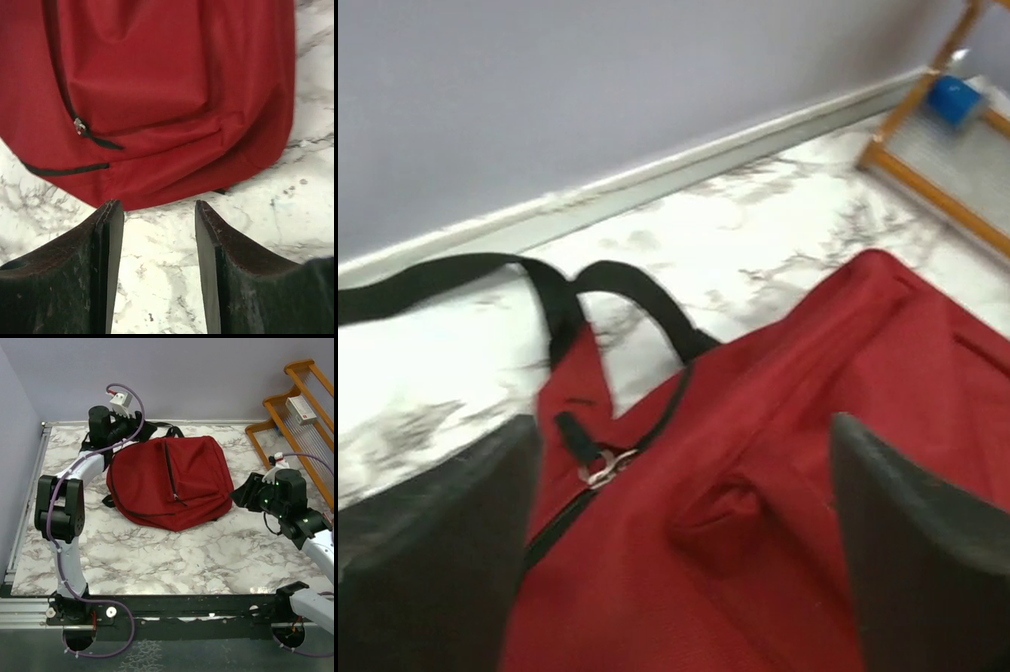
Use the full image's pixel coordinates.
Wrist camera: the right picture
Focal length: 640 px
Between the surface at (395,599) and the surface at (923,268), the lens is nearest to the surface at (395,599).
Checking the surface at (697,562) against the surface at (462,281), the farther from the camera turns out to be the surface at (462,281).
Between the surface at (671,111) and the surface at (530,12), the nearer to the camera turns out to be the surface at (530,12).
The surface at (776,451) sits twenty-three centimetres from the camera.
